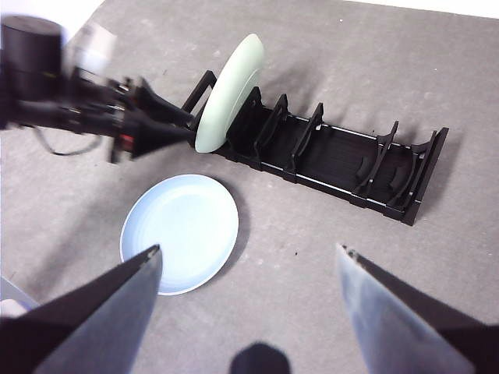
**Moving the green plate @ 230,89 horizontally to reach the whole rack @ 335,167: right or left?**
right

**Down or up: in the picture, where is the whole rack @ 335,167 compared with the green plate @ 230,89?**
down

